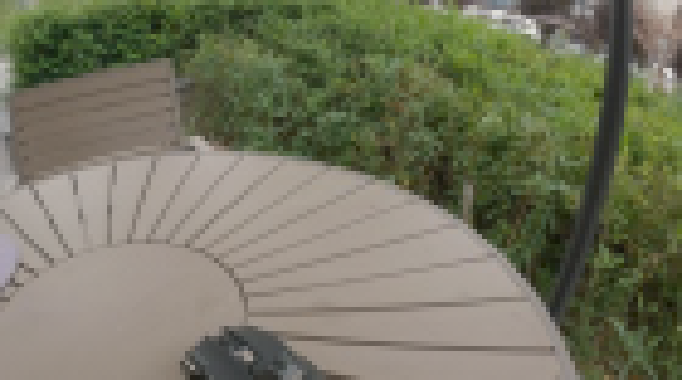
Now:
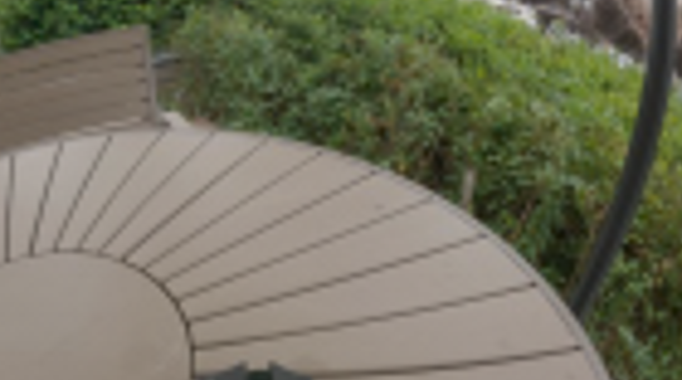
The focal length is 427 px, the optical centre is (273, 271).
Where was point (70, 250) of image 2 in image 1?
[142, 241]
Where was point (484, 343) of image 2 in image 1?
[452, 293]
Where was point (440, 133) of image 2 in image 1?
[440, 150]
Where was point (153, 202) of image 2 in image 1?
[203, 206]
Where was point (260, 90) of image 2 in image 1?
[272, 114]
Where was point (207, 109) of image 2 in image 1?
[221, 134]
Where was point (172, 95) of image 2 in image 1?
[188, 120]
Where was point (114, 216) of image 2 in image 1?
[174, 217]
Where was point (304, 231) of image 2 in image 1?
[319, 224]
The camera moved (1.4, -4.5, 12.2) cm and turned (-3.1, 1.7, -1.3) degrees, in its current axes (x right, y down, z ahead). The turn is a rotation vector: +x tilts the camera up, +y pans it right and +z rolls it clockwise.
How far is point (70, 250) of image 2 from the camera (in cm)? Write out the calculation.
Same point in image 1: (142, 241)
Lens distortion: too large to triangulate
Depth by eye: about 33.1 cm
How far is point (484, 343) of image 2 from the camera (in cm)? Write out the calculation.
Same point in image 1: (452, 293)
Lens distortion: too large to triangulate
Depth by eye: about 26.2 cm
